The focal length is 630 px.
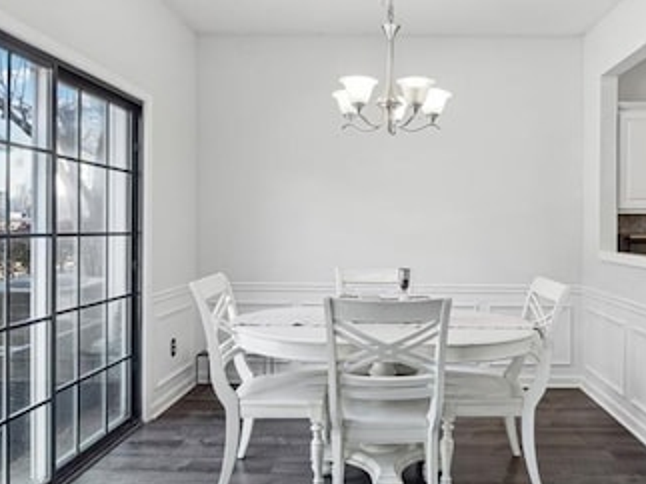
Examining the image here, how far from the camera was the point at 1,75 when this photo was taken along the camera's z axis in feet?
8.89

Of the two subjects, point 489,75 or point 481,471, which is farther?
point 489,75

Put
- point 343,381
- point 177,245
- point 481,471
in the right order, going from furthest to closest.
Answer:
point 177,245
point 481,471
point 343,381

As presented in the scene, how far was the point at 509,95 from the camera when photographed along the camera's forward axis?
4.68 m

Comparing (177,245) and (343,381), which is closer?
(343,381)

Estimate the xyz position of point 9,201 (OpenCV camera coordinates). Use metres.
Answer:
(-1.28, -0.17, 2.77)

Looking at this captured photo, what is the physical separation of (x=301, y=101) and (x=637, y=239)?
2704 millimetres

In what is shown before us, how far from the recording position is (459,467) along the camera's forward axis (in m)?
3.18

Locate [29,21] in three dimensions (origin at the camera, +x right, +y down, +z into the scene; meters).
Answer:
(-1.21, -0.92, 2.79)

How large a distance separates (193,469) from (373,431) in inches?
46.6

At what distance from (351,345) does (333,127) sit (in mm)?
2668

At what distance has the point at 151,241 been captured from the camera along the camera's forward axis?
4.08 meters

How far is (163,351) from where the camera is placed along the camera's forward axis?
4.32m

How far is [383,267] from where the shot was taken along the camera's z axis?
15.9 ft

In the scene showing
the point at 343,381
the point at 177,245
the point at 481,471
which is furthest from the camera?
the point at 177,245

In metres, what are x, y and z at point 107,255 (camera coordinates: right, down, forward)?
(-1.19, 0.07, 3.69)

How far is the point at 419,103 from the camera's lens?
299cm

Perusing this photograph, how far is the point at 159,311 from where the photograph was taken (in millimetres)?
4233

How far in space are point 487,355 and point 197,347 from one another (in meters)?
2.89

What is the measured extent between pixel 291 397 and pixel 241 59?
117 inches

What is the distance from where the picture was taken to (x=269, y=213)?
194 inches

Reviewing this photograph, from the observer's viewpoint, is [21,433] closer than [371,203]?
Yes

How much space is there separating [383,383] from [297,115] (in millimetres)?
2846
